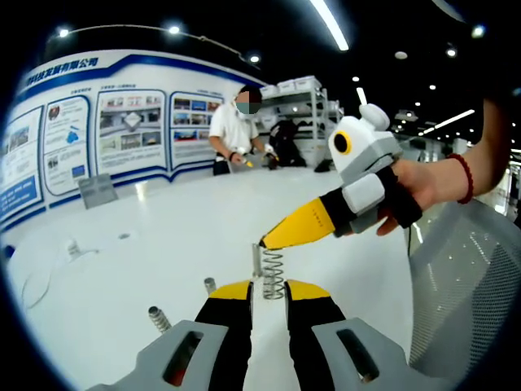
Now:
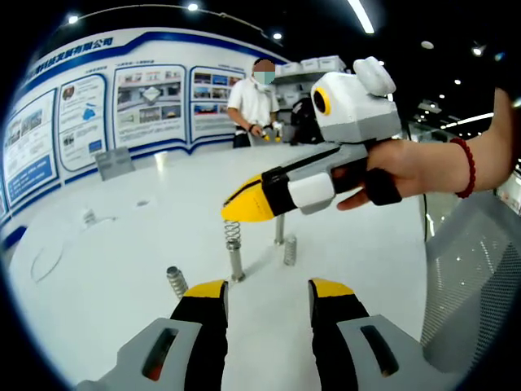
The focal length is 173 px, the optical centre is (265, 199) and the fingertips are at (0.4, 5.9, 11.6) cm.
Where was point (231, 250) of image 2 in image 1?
[208, 288]
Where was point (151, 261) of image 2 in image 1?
[135, 296]
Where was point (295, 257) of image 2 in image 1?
[276, 290]
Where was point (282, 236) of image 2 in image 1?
[260, 269]
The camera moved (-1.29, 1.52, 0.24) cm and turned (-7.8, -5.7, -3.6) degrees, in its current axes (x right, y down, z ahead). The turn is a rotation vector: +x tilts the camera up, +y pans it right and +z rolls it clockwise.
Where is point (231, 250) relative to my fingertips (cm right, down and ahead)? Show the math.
Same point in image 1: (208, 288)
Lens distortion: too large to triangulate
Estimated depth ~ 17.1 cm
Right of the camera ~ -3.4 cm
Down from the camera ~ 5.2 cm
Offset = (right, down, depth) - fingertips = (-3.4, 5.2, 17.1) - (0.4, 5.9, 11.6) = (-3.8, -0.7, 5.5) cm
Between the fingers? no
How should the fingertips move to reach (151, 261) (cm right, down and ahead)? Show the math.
Same point in image 1: (135, 296)
Lens distortion: too large to triangulate
Estimated depth ~ 20.8 cm
Right of the camera ~ -17.0 cm
Down from the camera ~ 9.2 cm
Offset = (right, down, depth) - fingertips = (-17.0, 9.2, 20.8) - (0.4, 5.9, 11.6) = (-17.4, 3.3, 9.2) cm
Between the fingers? no
